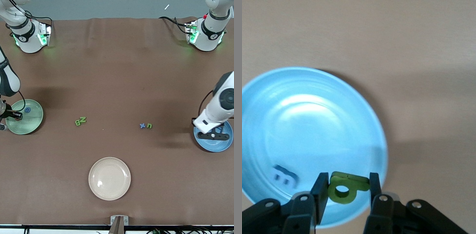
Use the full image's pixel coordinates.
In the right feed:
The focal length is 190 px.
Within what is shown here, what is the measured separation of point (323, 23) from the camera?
215 mm

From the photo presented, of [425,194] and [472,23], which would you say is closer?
[472,23]

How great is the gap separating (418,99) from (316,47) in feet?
0.44

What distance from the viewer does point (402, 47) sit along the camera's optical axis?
0.21 metres

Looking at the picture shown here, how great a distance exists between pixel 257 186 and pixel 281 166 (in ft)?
0.14

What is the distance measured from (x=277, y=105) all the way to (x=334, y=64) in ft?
0.29

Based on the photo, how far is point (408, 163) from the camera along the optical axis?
0.23 meters

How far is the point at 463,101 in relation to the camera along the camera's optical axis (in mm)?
212

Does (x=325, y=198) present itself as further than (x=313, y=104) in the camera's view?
No

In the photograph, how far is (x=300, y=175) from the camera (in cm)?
25.0

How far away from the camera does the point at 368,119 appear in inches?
8.23

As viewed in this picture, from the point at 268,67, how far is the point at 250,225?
19.1 centimetres

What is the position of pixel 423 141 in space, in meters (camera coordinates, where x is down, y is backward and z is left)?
(0.030, -0.226, -0.077)

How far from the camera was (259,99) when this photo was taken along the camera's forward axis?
9.09 inches

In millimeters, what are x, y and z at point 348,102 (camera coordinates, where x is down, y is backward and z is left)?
(-17, -217, 12)

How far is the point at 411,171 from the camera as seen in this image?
23.5 centimetres
